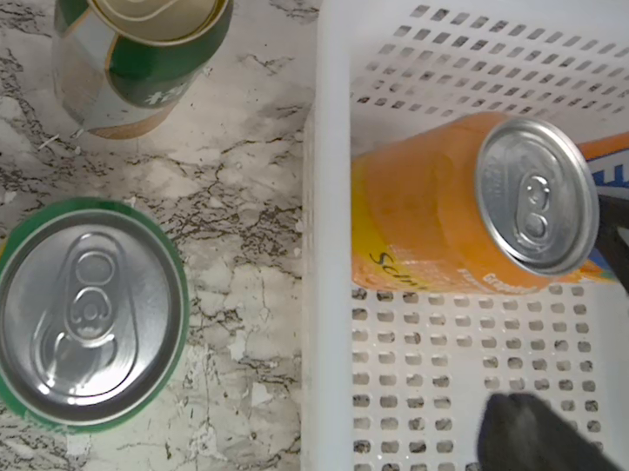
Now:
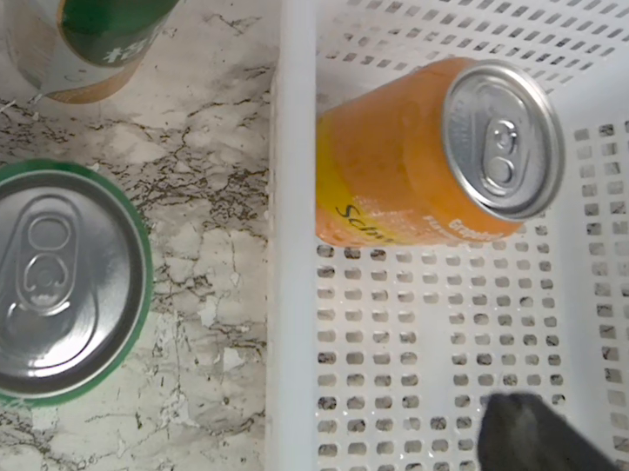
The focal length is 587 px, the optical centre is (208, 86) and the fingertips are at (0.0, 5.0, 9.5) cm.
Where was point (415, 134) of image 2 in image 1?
[448, 188]
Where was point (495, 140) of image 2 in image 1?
[528, 195]
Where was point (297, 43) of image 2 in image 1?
[332, 94]
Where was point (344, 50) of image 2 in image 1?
[376, 96]
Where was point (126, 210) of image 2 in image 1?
[165, 248]
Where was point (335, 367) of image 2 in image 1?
[369, 410]
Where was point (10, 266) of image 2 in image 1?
[58, 298]
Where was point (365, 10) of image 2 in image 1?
[397, 58]
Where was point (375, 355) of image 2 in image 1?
[408, 399]
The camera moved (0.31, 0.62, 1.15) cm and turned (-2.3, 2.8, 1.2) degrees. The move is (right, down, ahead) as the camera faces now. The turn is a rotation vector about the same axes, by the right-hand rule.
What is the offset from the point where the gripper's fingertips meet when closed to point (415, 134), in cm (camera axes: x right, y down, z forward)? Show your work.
In image 1: (448, 188)
Lens distortion: small, but non-square pixels can throw off triangulation
Depth by eye ≈ 20.6 cm
Right of the camera = (x − centre x) × depth / focal length = (415 − 208) × 20.6 / 587 = 7.3 cm
Down from the camera = (y − centre y) × depth / focal length = (134 − 86) × 20.6 / 587 = 1.7 cm
Offset = (right, down, depth) − fingertips = (7.3, 1.7, 20.6) − (0.0, 5.0, 9.5) = (7.3, -3.3, 11.1) cm
Between the fingers? no
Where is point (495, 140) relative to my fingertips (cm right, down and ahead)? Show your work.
In image 1: (528, 195)
Lens distortion: small, but non-square pixels can throw off triangulation
Depth by eye ≈ 20.1 cm
Right of the camera ≈ 9.8 cm
Down from the camera ≈ 1.7 cm
Offset = (right, down, depth) − fingertips = (9.8, 1.7, 20.1) − (0.0, 5.0, 9.5) = (9.8, -3.3, 10.6) cm
Between the fingers? no
